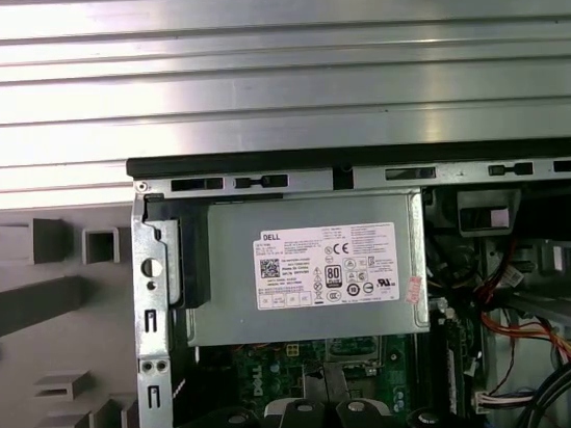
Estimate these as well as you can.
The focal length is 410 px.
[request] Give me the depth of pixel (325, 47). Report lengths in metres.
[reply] It's 0.39 m away.
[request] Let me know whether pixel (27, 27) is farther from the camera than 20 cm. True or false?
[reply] True.
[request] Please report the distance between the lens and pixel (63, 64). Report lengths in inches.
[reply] I'd say 15 in.
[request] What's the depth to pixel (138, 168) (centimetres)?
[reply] 21 cm, roughly.
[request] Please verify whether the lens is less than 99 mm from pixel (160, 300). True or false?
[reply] False.
